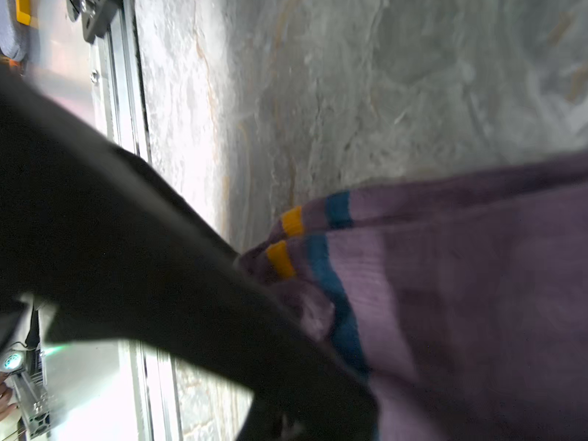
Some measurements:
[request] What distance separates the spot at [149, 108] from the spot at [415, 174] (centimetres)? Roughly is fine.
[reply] 18 centimeters
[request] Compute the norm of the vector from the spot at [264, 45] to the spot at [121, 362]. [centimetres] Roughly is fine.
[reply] 25 centimeters
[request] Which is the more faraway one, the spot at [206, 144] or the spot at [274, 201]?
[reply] the spot at [206, 144]
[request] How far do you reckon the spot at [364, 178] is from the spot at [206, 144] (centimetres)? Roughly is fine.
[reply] 9 centimeters
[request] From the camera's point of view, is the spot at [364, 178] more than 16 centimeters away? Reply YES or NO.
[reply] NO
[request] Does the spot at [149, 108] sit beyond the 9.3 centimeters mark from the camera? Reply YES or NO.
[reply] YES
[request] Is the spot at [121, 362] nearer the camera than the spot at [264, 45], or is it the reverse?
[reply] the spot at [264, 45]
